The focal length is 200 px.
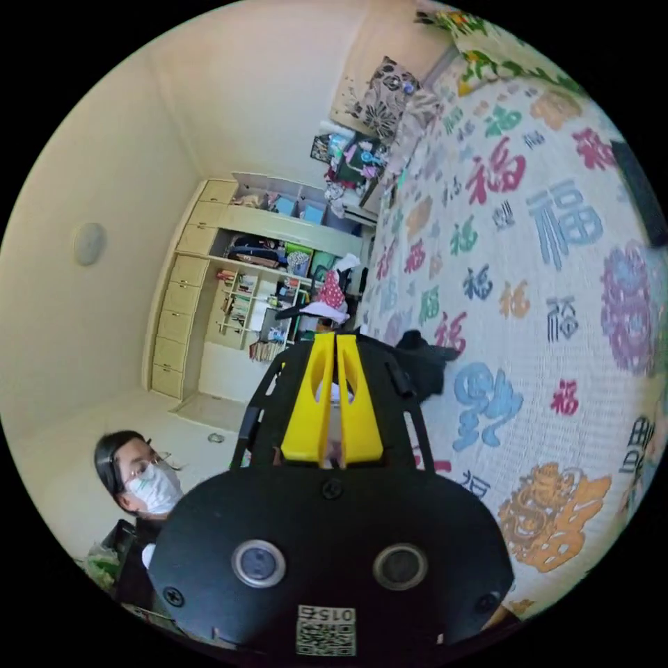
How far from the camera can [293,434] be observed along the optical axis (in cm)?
6.4

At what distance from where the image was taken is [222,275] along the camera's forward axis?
2611mm

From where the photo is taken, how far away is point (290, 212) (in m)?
2.438

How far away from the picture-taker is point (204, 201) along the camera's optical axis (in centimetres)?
208.4

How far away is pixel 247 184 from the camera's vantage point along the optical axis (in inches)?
85.05

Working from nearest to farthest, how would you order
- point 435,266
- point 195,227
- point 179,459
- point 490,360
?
point 490,360, point 435,266, point 179,459, point 195,227

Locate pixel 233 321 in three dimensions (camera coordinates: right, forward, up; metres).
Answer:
(-1.549, 2.749, 0.287)

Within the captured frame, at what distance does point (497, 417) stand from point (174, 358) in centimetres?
323.3

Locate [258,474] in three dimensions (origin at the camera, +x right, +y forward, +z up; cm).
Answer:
(-2.2, 4.7, -3.9)

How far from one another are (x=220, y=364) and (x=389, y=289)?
2.971 meters

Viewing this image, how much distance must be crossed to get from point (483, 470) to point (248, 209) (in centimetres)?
318.4

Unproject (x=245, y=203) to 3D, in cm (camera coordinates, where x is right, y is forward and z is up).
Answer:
(-128.8, 226.3, 196.9)

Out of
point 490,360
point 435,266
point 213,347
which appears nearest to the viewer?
point 490,360

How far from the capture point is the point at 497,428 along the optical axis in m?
0.221

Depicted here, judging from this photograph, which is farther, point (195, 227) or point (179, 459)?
point (195, 227)

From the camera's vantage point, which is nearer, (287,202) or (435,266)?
(435,266)

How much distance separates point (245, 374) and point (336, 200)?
2.695 metres

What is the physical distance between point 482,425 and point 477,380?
8.0cm

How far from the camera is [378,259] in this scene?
0.968m

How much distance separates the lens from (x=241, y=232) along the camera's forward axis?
7.849ft

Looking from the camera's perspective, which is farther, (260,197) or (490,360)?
(260,197)

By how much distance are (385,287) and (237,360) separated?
276.1cm

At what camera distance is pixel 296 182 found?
6.651ft
